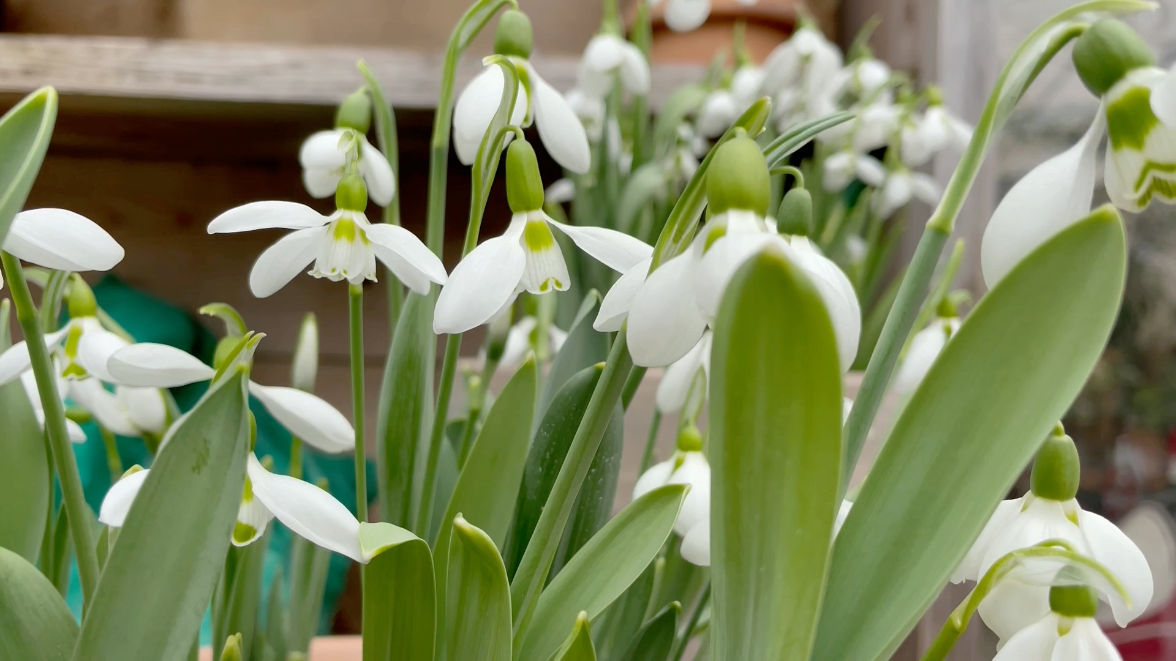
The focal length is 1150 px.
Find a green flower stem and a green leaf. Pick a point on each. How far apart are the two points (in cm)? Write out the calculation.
Green flower stem: pixel (950, 212), depth ≈ 16.2 cm
Green leaf: pixel (173, 537), depth ≈ 15.2 cm
Difference in the image plane ≈ 11.5 cm
Depth difference = 16.2 - 15.2 = 1.0 cm
Distance = sqrt(difference in the image plane^2 + depth difference^2) = sqrt(11.5^2 + 1.0^2) = 11.5 cm
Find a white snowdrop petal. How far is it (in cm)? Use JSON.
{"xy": [1044, 205], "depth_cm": 15.5}
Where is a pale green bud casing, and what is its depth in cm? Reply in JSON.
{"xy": [738, 178], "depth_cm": 14.1}
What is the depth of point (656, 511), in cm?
18.0
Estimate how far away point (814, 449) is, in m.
0.132
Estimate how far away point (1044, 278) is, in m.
0.139
